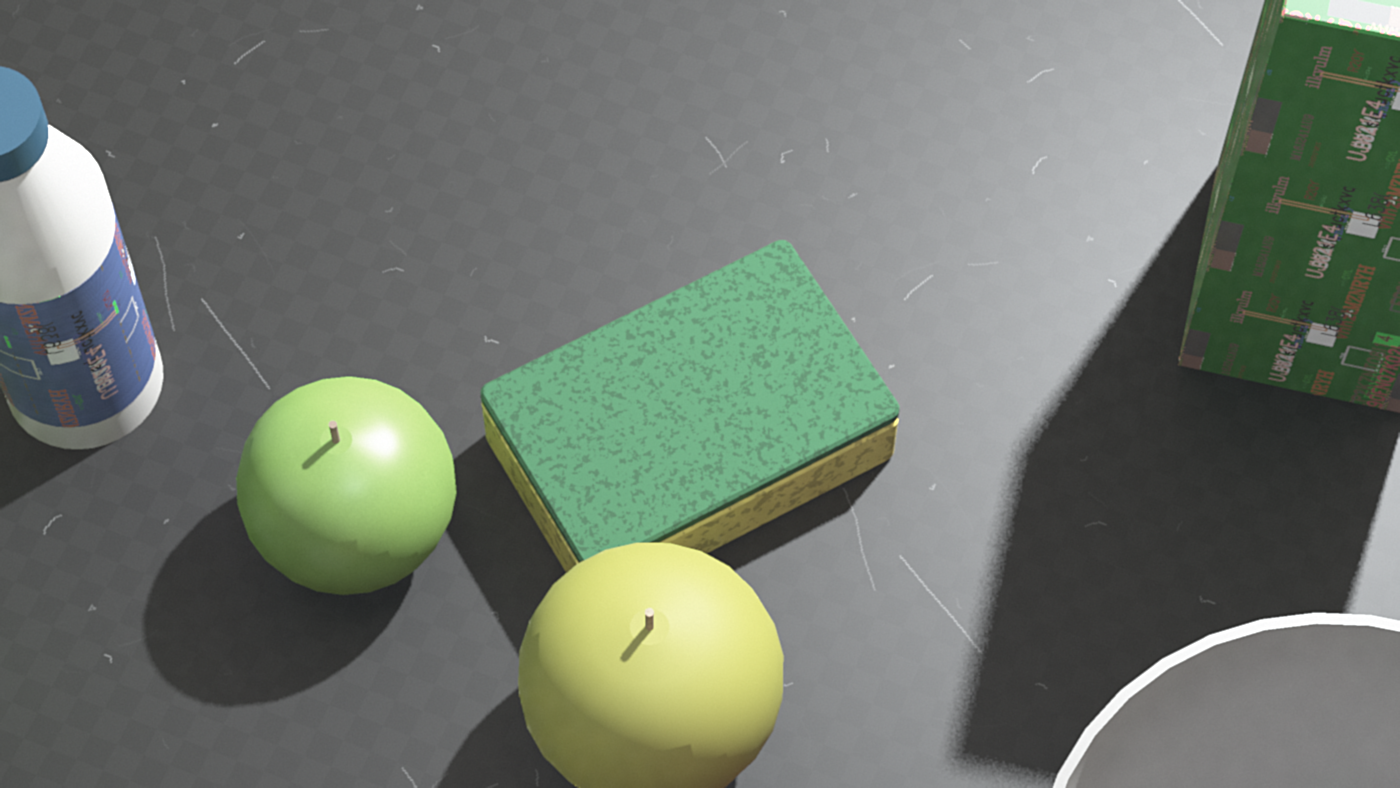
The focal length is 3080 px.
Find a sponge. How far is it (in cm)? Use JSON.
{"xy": [692, 414], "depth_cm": 93.8}
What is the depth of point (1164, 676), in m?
0.855
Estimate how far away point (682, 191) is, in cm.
101.2
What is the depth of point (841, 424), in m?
0.937
